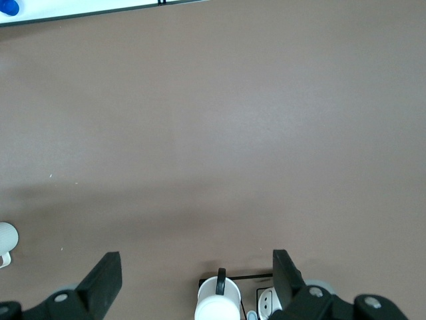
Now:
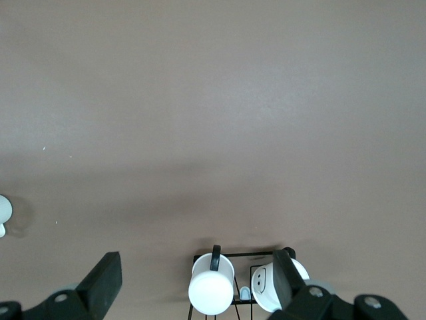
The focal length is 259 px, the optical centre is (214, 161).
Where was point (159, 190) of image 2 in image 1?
[163, 214]
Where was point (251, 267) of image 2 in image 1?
[258, 290]
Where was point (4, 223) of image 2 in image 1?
[10, 251]
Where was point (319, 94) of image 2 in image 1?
[316, 115]
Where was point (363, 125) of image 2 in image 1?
[361, 143]
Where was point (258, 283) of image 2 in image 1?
[265, 307]
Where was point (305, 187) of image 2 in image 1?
[308, 206]
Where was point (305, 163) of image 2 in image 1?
[306, 183]
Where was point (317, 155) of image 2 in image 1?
[318, 175]
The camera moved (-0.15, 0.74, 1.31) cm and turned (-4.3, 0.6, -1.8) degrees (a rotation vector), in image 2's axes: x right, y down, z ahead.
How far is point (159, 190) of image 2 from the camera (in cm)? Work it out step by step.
Match in image 1: (163, 214)
Lens distortion: small
With the camera's turn undone = (163, 214) rotated by (4.3, -0.6, 1.8) degrees = (159, 192)
Disparity in y = 192 - 190 = 2 px, too small to triangulate
Depth by eye ~ 62.3 cm
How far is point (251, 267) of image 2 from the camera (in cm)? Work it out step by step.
Match in image 1: (258, 290)
Lens distortion: small
With the camera's turn undone = (258, 290) rotated by (4.3, -0.6, 1.8) degrees = (250, 268)
Disparity in x = 250 - 251 = -1 px, too small to triangulate
Depth by eye ~ 64.4 cm
